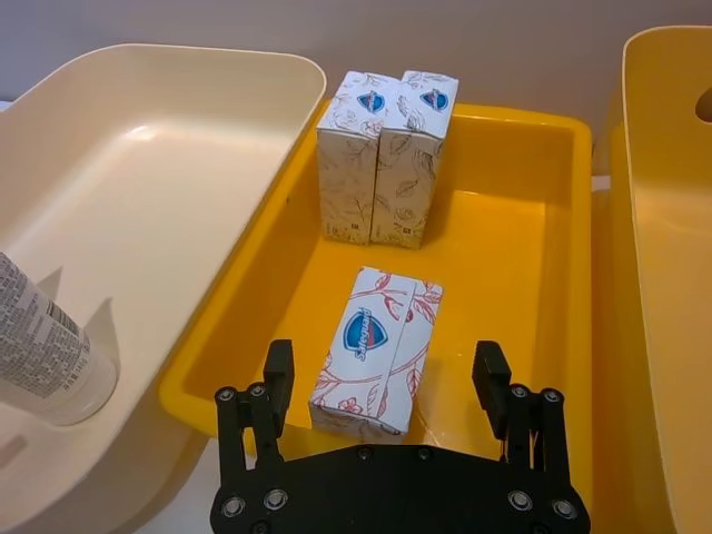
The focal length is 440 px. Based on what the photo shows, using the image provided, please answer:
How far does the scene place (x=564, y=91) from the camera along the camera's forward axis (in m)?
0.30

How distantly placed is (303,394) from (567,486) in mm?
168

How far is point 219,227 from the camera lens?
1.143ft

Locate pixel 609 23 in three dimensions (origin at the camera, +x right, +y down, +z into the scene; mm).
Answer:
(154, -149, 265)

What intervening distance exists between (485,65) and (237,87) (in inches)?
8.25

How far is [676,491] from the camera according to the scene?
0.720 ft

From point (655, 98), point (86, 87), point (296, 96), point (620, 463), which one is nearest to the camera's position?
point (620, 463)

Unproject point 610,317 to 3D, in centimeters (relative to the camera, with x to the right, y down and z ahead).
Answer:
(10.5, 2.1, 18.0)

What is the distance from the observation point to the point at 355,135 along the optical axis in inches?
9.47

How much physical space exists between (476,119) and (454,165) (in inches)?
1.63

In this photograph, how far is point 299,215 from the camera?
28.4 cm

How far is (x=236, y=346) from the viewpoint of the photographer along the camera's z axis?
0.763 ft

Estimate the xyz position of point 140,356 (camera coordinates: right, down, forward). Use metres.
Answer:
(-0.142, 0.059, 0.285)

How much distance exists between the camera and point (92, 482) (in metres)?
0.17

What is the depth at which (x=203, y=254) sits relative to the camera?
1.092ft

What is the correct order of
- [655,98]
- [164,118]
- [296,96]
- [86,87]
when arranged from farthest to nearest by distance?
[164,118] → [86,87] → [296,96] → [655,98]

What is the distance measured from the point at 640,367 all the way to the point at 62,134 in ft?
1.48

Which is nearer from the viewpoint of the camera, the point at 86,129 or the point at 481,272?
the point at 481,272

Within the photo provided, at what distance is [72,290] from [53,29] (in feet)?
0.86

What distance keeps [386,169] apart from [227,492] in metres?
0.19

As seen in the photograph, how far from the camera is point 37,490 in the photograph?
0.24m

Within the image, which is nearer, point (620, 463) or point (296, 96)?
point (620, 463)
